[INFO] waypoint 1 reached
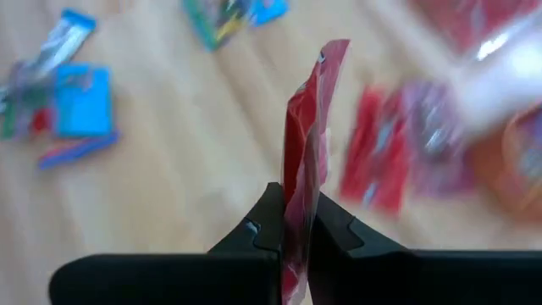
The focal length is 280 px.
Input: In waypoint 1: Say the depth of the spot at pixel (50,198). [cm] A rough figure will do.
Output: 25
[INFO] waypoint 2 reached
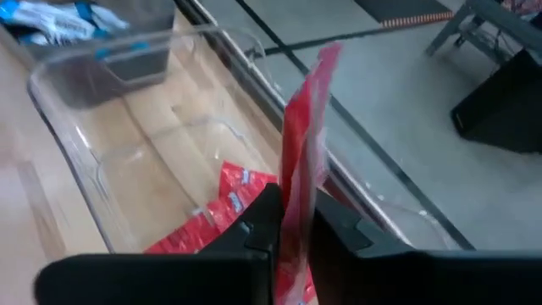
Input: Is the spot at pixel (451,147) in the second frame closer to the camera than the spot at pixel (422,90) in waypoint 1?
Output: nope
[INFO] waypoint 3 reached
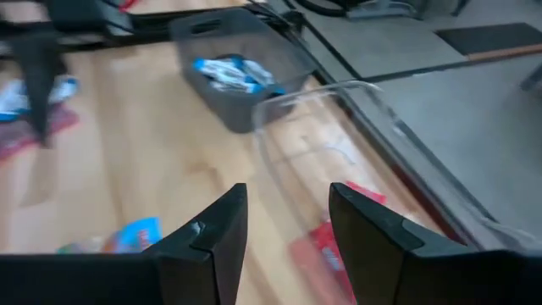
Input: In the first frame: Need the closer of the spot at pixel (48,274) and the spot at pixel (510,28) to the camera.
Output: spot at pixel (48,274)
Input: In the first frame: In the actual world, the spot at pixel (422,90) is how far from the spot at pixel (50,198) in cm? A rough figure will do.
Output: 36
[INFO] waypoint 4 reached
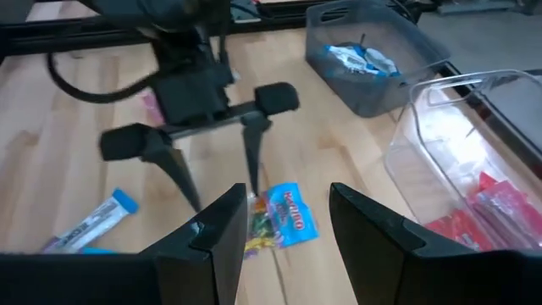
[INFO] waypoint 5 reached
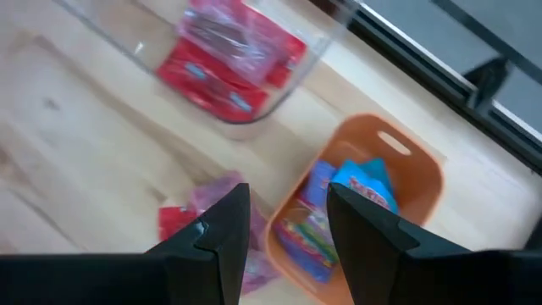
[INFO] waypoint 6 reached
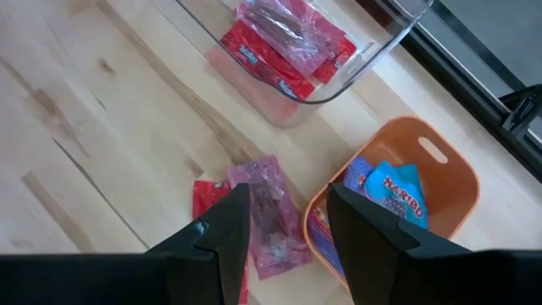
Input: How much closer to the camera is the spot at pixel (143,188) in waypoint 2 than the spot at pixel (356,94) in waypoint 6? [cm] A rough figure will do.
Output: 6
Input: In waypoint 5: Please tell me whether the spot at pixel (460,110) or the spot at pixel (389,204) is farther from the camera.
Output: spot at pixel (460,110)
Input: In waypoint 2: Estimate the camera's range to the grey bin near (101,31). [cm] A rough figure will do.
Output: 33
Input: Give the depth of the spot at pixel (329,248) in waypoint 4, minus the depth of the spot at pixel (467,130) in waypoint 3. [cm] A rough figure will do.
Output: -150
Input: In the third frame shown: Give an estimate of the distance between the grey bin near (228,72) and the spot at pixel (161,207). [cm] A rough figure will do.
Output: 24
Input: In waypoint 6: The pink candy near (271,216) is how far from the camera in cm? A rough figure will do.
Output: 27
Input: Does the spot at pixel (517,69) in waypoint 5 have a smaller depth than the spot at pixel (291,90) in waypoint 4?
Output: nope
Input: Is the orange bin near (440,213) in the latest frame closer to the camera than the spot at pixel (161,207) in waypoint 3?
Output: yep
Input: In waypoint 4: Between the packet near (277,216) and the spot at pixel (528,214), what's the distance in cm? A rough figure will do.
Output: 27
